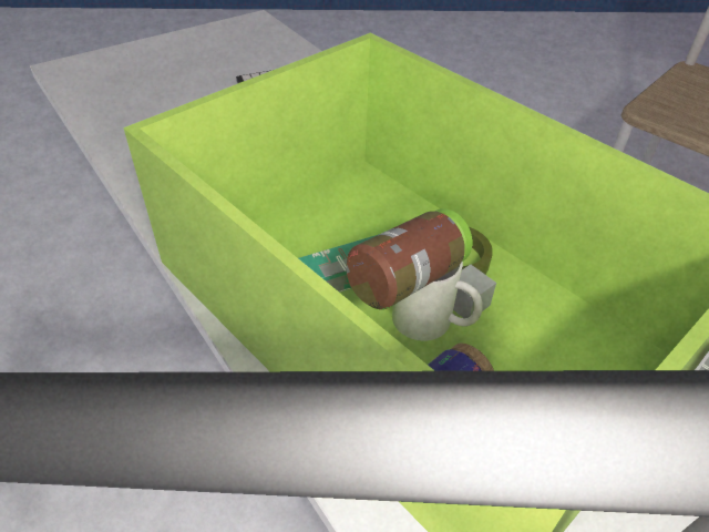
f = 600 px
Does the jar at 408,257 sit beyond the 50 cm mark from the camera?
yes
Guess how far the spot at pixel 409,111 is from the lens. [cm] Just the number.
89.2
How far away from the viewer does the spot at pixel 121,355 sit? [cm] Just the number.
151.5
Estimate depth: the spot at pixel 541,515. [cm] Just the number.
42.3
The spot at pixel 579,125 and the spot at pixel 417,150: which of them is farther from the lens?
spot at pixel 579,125
Who's closer to the camera, the spot at pixel 695,166 or the spot at pixel 165,183?
spot at pixel 165,183
